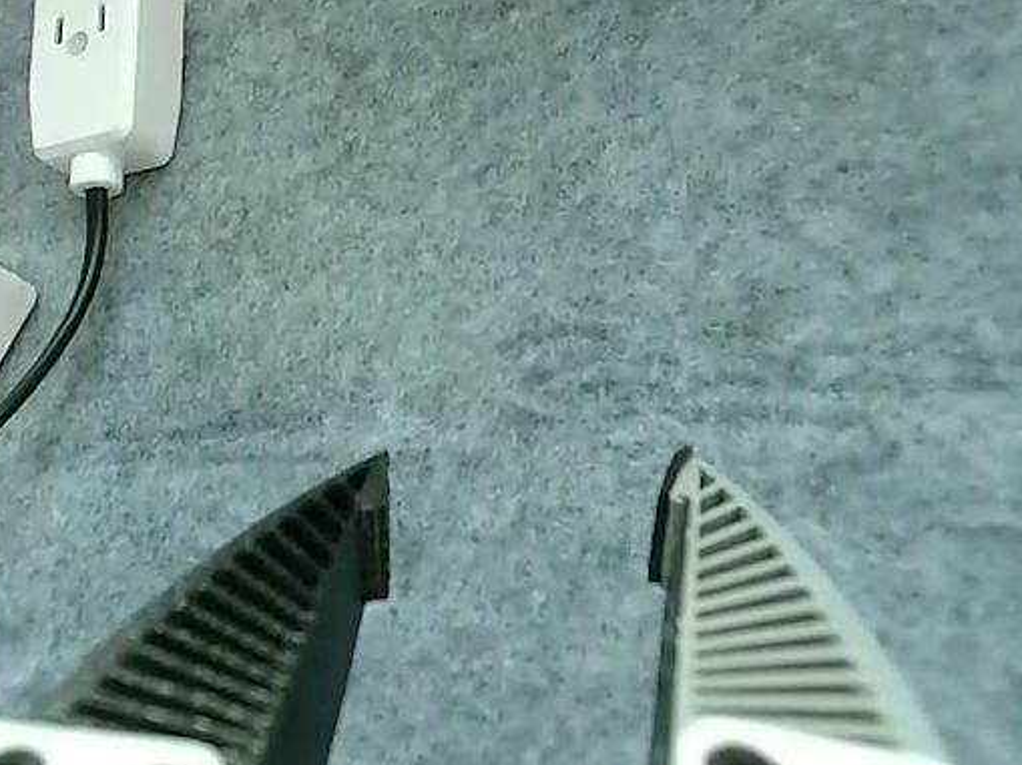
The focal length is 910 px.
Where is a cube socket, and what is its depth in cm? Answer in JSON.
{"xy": [103, 57], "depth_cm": 19.7}
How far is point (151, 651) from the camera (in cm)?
8.9
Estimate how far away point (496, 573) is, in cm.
15.0
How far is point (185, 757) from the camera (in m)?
0.076
